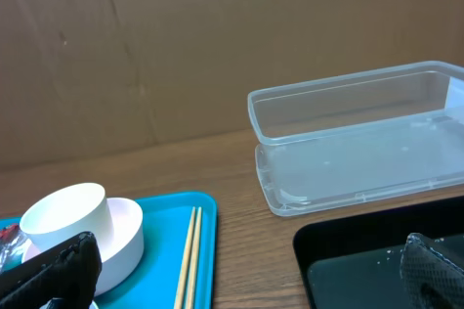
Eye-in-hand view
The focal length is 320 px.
<question>Along the gripper's forward direction, how far do the fingertips have left to the teal tray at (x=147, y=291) (mm)?</question>
<answer>about 148 millimetres</answer>
<question>Along the gripper's forward direction, how far do the fingertips have left to the cup at (x=79, y=218) (mm)?</question>
<answer>about 158 millimetres</answer>
<question>right of the claw: the teal tray? Reply YES or NO.</question>
<answer>NO</answer>
<question>Does the end effector need a leftward or rightward shift to align with the cup at (x=79, y=218)?</question>
<answer>left</answer>
<question>Say whether I should move up or down, in my camera's view, to point at the teal tray.</question>
<answer>down</answer>
